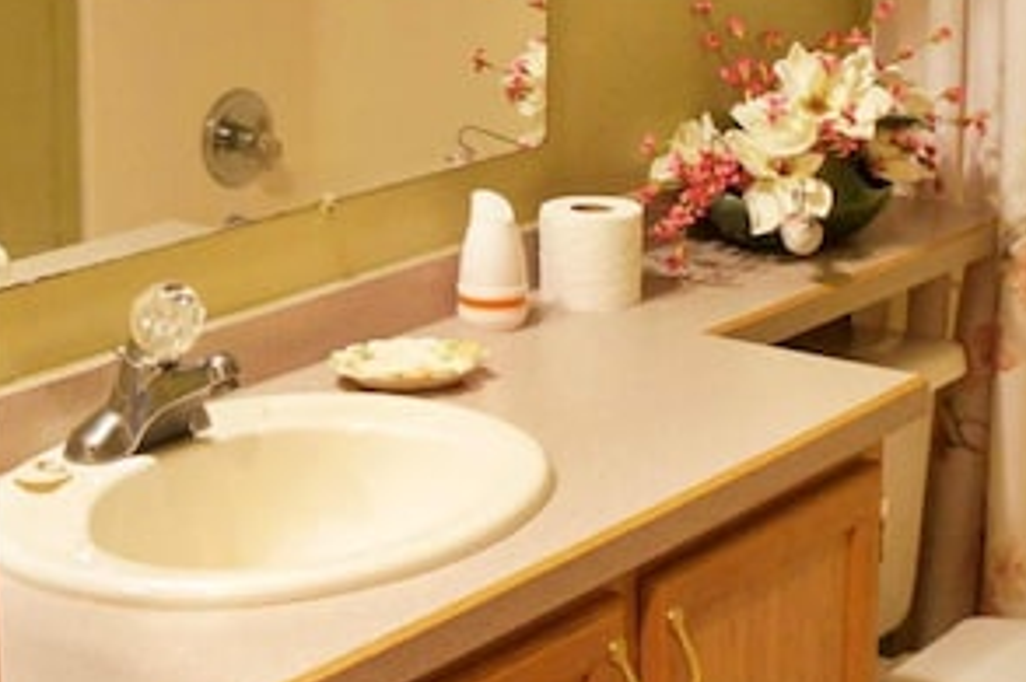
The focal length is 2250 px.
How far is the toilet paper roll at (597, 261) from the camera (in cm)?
230.9
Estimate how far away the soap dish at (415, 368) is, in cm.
202.1
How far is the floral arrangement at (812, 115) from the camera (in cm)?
251.6
